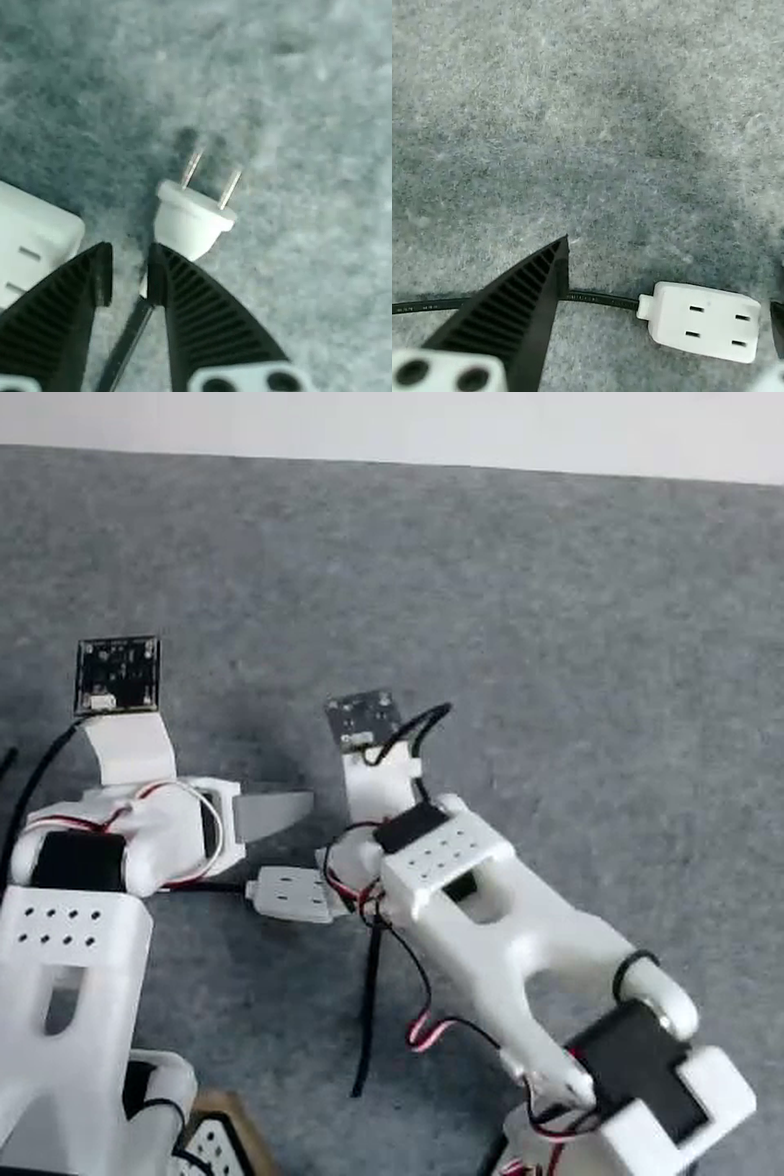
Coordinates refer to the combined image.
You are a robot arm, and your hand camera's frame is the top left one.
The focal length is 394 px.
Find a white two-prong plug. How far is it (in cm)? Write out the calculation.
Location: (194, 217)
Endpoints: (158, 186), (233, 224)
Apparent size = √((233 - 158)² + (224 - 186)²) = 84 px
Actual size ≈ 2.5 cm
Depth = focal length × actual size / apparent size = 394 × 2.5 / 84 = 11.7 cm
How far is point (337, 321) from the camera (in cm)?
12.4
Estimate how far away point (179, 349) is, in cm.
8.8
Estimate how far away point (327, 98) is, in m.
0.112
